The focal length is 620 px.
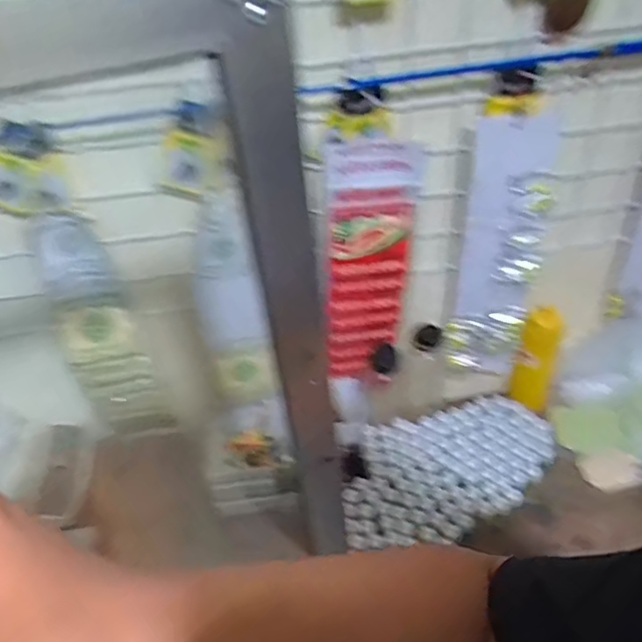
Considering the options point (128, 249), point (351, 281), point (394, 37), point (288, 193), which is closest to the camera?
point (288, 193)

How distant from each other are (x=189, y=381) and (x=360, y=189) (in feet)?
1.21

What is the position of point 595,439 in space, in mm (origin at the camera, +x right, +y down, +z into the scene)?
(445, 193, 1010)

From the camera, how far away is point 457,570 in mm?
374

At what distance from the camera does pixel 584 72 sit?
685 millimetres

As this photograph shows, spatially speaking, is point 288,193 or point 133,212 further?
point 133,212

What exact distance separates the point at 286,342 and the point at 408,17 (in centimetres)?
44.7

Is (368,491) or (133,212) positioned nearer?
(133,212)

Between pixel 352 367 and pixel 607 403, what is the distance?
403 millimetres

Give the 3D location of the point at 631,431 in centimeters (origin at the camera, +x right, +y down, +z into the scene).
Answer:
(48.1, 17.2, 96.5)

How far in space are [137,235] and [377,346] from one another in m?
0.37

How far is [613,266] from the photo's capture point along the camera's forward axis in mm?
871

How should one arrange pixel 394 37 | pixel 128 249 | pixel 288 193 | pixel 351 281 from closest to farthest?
pixel 288 193 → pixel 394 37 → pixel 128 249 → pixel 351 281

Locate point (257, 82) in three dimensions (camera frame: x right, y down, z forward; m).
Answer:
(-0.025, -0.093, 0.242)

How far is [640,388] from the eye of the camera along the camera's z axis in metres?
0.92

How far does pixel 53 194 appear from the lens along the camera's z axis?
677 millimetres

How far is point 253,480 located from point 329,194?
399 millimetres

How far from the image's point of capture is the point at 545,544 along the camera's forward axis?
2.693 ft

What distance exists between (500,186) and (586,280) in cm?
24.4

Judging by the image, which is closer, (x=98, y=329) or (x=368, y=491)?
(x=98, y=329)

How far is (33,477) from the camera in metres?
0.83

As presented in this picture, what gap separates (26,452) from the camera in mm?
830

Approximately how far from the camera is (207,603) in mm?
254
